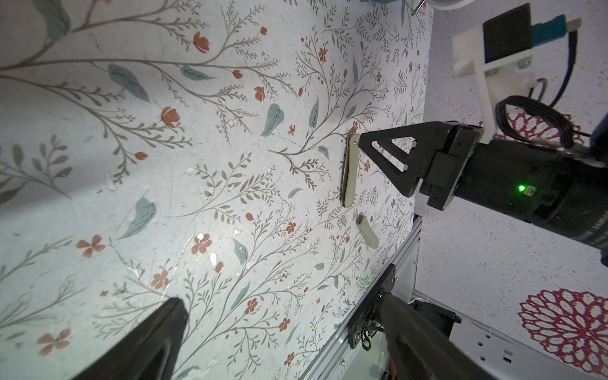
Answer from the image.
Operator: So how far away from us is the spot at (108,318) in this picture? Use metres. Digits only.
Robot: 0.14
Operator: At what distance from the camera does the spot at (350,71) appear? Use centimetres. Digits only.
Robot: 27
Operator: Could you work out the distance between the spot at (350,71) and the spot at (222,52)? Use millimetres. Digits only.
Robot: 178
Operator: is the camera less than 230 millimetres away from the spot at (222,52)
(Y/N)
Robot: Y
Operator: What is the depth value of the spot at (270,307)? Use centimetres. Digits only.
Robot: 25
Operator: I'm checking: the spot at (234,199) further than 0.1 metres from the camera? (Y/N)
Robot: Y
